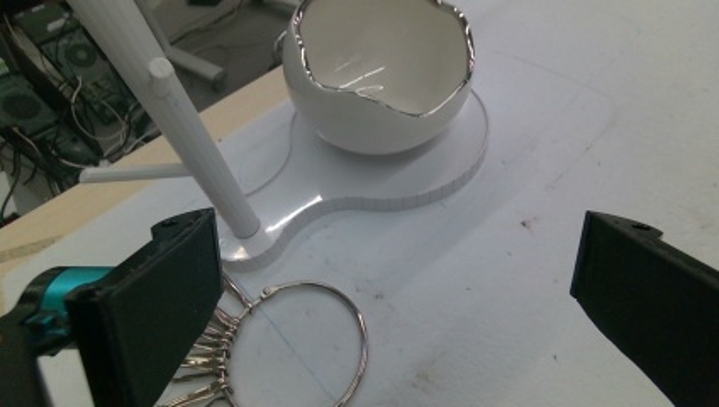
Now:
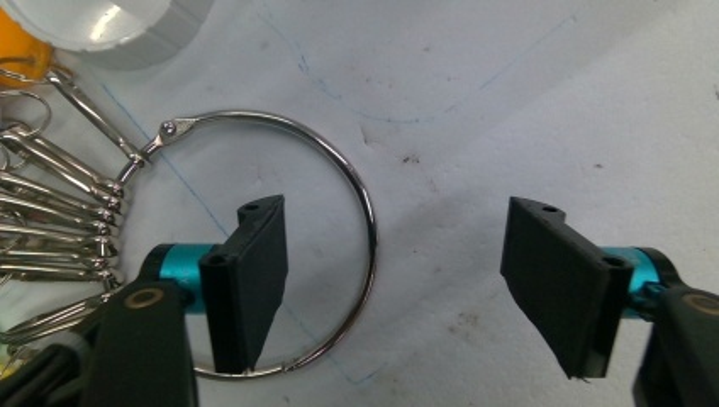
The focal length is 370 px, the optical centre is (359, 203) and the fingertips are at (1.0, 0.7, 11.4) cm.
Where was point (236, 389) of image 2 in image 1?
out of view
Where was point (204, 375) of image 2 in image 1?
out of view
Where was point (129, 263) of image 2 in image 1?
[234, 366]
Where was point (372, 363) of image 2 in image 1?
out of view
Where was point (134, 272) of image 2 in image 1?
[236, 371]
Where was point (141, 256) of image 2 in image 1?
[240, 363]
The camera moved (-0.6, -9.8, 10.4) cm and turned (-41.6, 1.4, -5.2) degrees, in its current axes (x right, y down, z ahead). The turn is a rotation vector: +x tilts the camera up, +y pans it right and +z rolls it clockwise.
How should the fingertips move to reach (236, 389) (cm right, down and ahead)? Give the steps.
In image 1: out of view, so can't triangulate
Depth ≈ 12.2 cm
Right of the camera = (x − centre x) × depth / focal length = (236 − 359) × 12.2 / 370 = -4.1 cm
Down from the camera = (y − centre y) × depth / focal length = (389 − 203) × 12.2 / 370 = 6.1 cm
From the fingertips = (right, down, depth) − fingertips = (-4.1, 6.1, 12.2) − (1.0, 0.7, 11.4) = (-5.1, 5.4, 0.8) cm
Between the fingers? no
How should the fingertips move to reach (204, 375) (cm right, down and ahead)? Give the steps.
In image 1: out of view, so can't triangulate
Depth ≈ 12.1 cm
Right of the camera = (x − centre x) × depth / focal length = (204 − 359) × 12.1 / 370 = -5.1 cm
Down from the camera = (y − centre y) × depth / focal length = (375 − 203) × 12.1 / 370 = 5.6 cm
From the fingertips = (right, down, depth) − fingertips = (-5.1, 5.6, 12.1) − (1.0, 0.7, 11.4) = (-6.1, 4.9, 0.7) cm
Between the fingers? no
